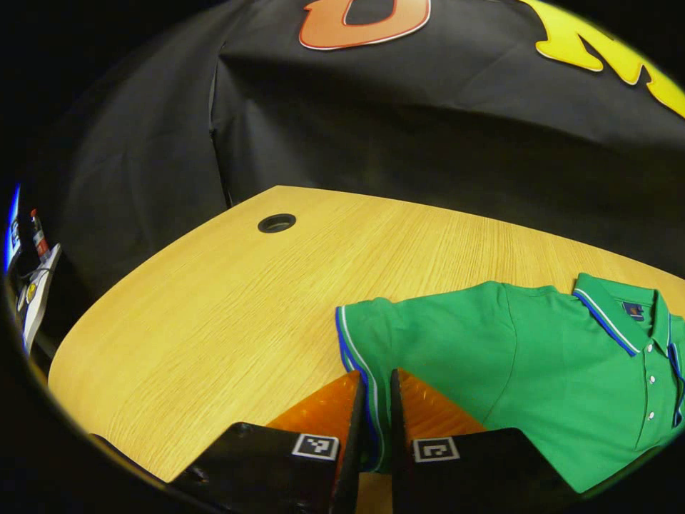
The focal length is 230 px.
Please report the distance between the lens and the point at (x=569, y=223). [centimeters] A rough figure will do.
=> The depth is 26cm.
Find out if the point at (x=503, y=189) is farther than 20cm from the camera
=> yes
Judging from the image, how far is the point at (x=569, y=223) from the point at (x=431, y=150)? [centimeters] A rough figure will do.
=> Close to 31cm.
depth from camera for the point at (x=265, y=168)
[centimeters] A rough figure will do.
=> Roughly 51cm from the viewpoint.
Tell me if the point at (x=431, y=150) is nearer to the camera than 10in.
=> no
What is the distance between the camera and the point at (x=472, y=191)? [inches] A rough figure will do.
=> 13in.
